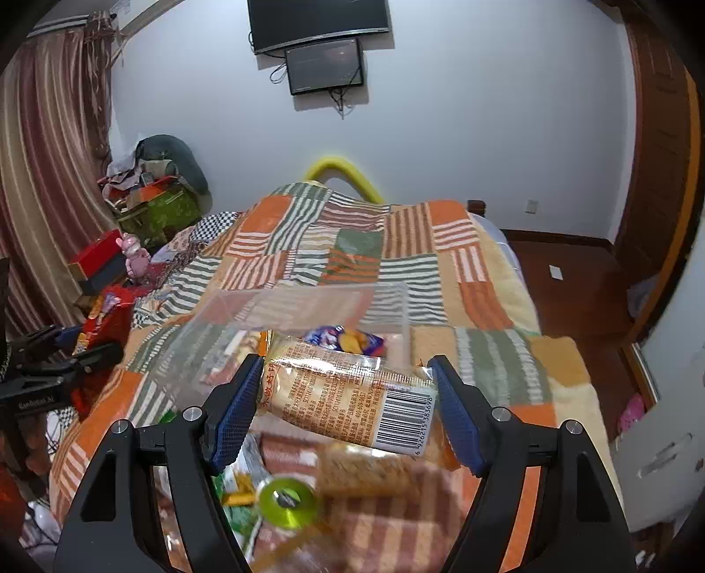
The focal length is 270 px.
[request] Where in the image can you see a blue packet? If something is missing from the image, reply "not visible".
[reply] (344, 340)
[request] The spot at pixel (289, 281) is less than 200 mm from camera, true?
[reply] no
